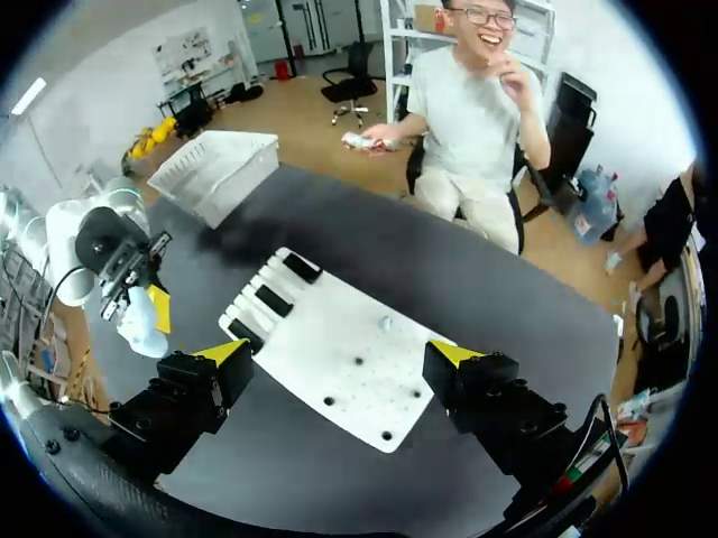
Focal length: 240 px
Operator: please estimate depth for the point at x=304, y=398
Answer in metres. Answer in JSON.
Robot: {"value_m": 0.25}
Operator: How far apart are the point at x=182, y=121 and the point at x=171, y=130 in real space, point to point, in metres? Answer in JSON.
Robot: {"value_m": 0.23}
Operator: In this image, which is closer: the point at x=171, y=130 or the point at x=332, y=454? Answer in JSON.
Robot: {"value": "point at x=332, y=454"}
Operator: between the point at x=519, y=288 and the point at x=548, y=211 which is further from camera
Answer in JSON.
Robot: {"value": "point at x=548, y=211"}
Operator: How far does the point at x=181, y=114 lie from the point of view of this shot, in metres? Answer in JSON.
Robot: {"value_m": 2.06}
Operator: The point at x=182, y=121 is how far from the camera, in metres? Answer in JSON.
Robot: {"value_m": 2.05}
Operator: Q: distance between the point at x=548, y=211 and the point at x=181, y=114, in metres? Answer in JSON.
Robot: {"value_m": 4.03}
